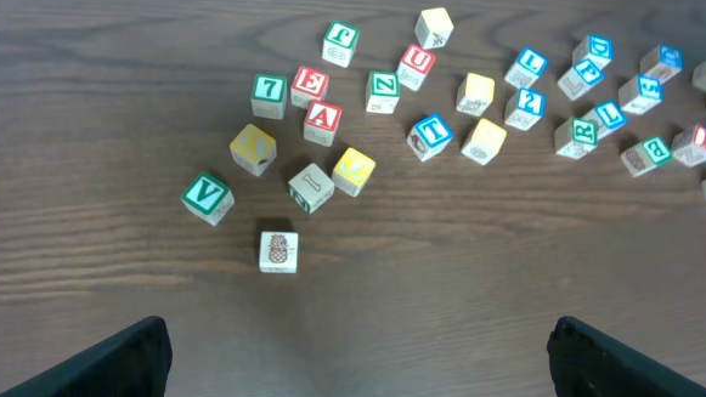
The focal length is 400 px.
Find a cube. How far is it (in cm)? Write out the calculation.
Location: (311, 186)
Edge pixels: (298, 174), (323, 202)
Span in the image = sqrt((323 - 298)^2 + (202 - 174)^2) = 38 px
Physical span: about 3.3 cm
Distance from the camera = focal length * physical span / span in the image = 400 * 3.3 / 38 = 34.7 cm
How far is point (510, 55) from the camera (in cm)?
47.8
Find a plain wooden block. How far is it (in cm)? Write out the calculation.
Location: (476, 89)
Edge pixels: (469, 114), (482, 75)
Span in the image = sqrt((482 - 469)^2 + (114 - 75)^2) = 41 px
Physical span: about 4.3 cm
Distance from the camera = focal length * physical span / span in the image = 400 * 4.3 / 41 = 42.0 cm
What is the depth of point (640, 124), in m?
0.473
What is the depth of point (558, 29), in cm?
50.6
